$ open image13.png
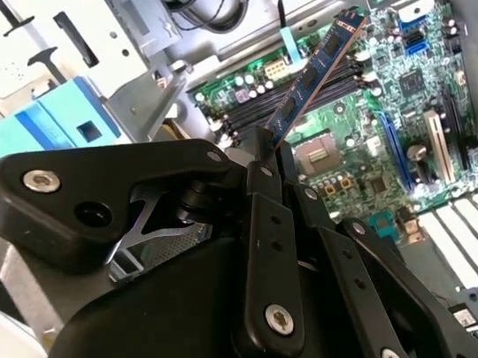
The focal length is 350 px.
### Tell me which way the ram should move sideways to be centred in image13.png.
left

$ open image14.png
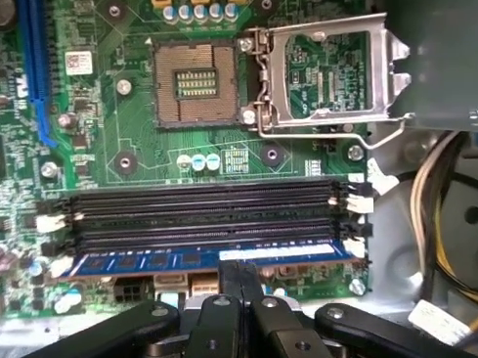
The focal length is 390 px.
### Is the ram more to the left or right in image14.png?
left

